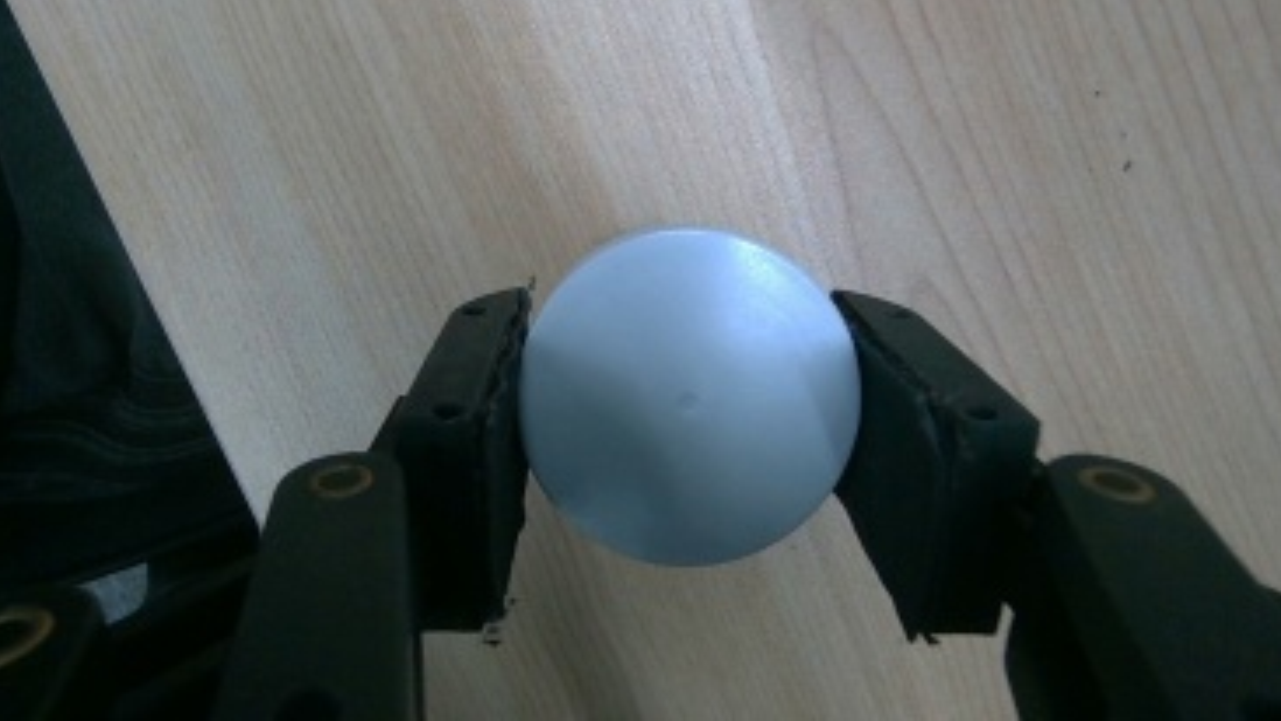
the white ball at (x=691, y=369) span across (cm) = 3.8
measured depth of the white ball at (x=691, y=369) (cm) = 8.4
